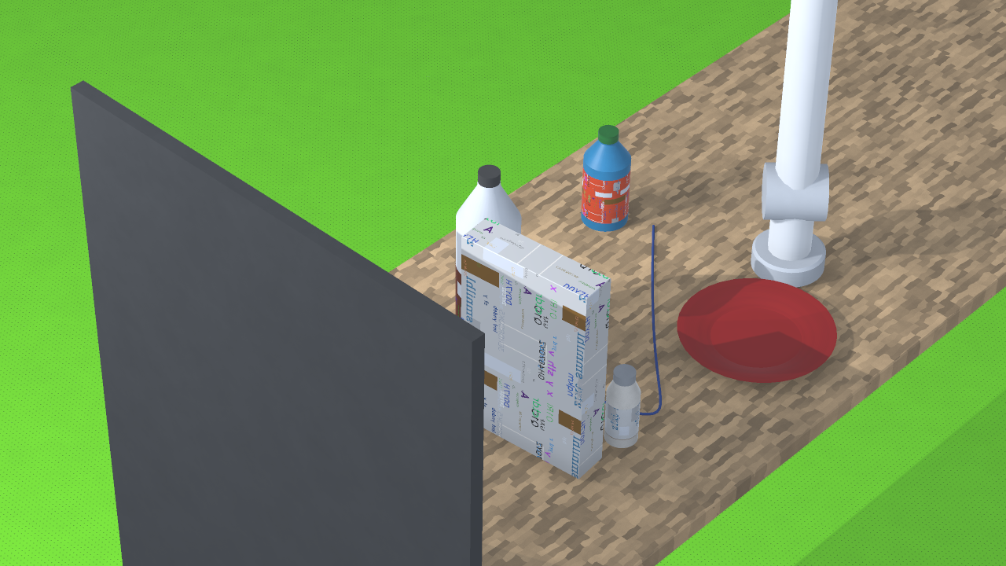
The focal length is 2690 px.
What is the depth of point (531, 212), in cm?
398.5
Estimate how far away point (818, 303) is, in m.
3.805
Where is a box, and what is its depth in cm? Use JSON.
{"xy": [538, 344], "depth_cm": 345.7}
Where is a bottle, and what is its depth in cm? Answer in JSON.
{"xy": [606, 182], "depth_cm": 389.4}
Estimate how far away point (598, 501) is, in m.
3.520
